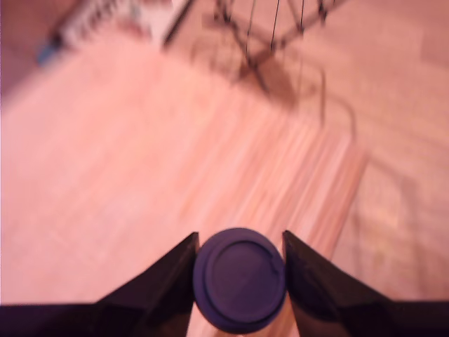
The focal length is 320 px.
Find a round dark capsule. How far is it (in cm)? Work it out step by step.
Pixel: (240, 278)
Edge pixels: (193, 280), (284, 280)
Size in pixels = 284 − 193 = 91 px
True size ≈ 3.1 cm
Depth = focal length × true size / size in pixels = 320 × 3.1 / 91 = 10.9 cm
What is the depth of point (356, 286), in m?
0.08
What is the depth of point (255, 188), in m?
0.23
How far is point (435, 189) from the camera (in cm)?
106.0
